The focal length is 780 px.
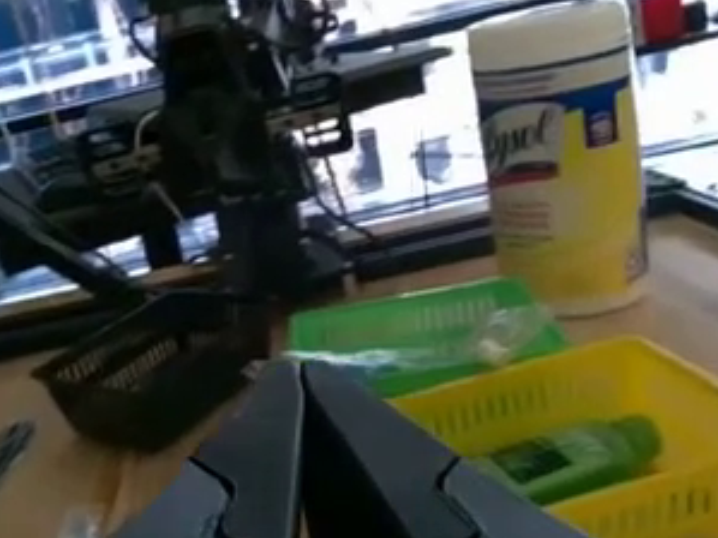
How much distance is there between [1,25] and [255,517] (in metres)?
3.39

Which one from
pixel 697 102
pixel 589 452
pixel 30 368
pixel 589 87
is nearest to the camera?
pixel 589 452

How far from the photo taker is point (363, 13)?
3359mm

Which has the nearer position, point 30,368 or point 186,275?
point 30,368

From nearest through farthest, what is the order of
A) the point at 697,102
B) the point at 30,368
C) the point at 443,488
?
the point at 443,488 < the point at 30,368 < the point at 697,102

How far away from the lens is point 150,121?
510 millimetres

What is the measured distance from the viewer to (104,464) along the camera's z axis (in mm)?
490

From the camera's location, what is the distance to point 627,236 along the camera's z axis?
0.58m

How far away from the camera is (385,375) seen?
0.42 meters

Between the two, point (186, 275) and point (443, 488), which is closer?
point (443, 488)

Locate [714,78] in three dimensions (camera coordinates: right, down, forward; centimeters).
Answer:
(146.2, -80.2, 352.1)

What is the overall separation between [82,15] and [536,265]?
2.89 meters

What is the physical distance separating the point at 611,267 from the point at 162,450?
0.33m

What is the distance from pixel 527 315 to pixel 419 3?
322.6 centimetres

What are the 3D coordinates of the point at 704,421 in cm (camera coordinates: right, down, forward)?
(15.1, 6.8, 37.6)

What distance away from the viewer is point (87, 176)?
52.2 centimetres

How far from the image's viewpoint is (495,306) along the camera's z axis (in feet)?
1.72

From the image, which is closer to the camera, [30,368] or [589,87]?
[589,87]

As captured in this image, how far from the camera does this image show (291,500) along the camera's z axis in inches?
2.65

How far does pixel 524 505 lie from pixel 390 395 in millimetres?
352

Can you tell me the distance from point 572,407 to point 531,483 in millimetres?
63

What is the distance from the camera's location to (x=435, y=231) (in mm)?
776

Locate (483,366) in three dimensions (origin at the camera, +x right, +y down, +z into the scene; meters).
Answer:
(0.061, 0.050, 0.415)
